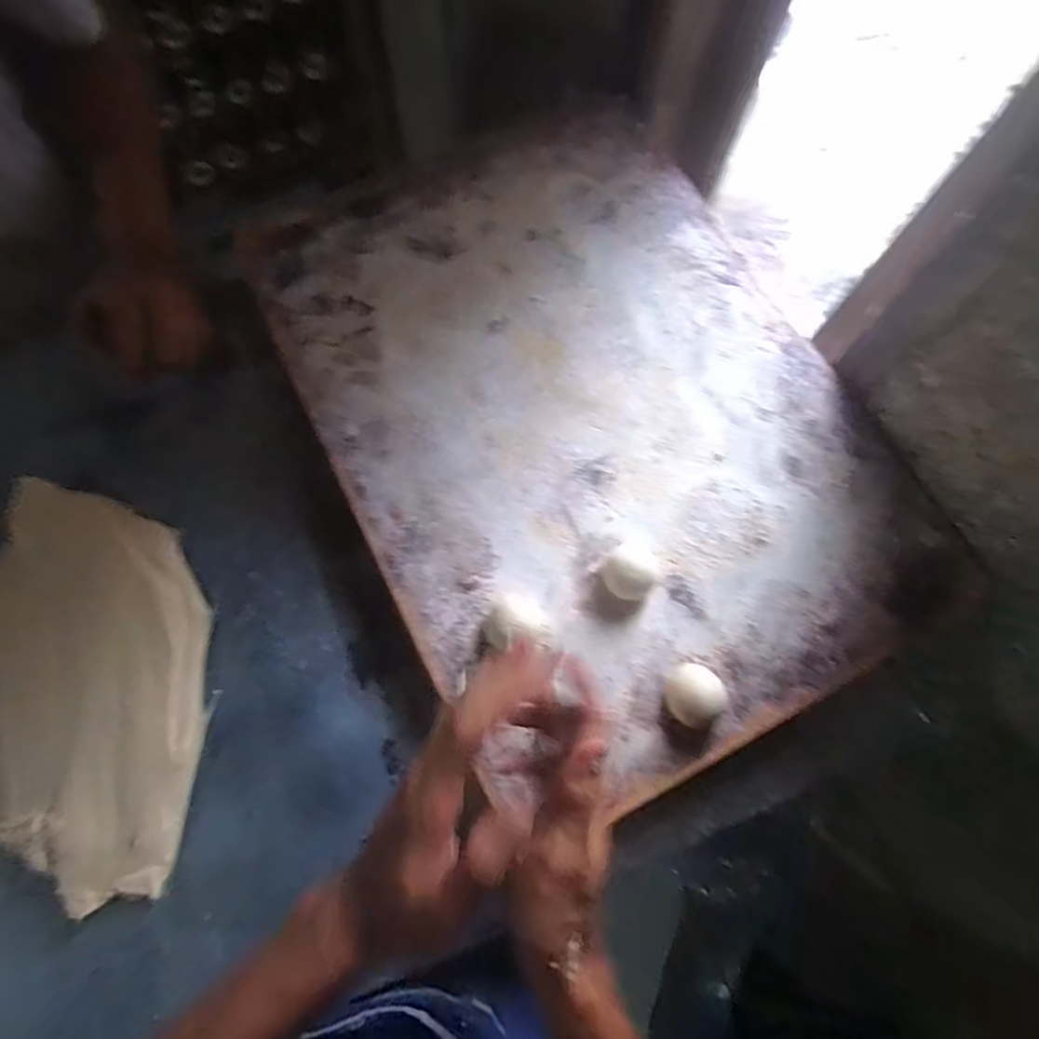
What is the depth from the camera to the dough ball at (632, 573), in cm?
45.8
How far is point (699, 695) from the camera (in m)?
0.416
